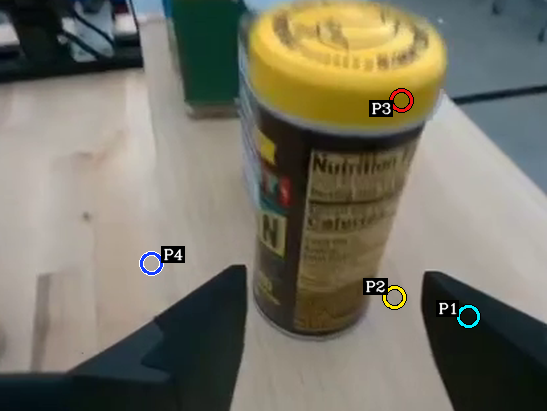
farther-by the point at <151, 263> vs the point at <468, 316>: 29 cm.
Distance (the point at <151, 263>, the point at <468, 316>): 33 cm.
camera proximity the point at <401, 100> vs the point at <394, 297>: The point at <401, 100>.
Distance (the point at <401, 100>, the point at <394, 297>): 11 cm.
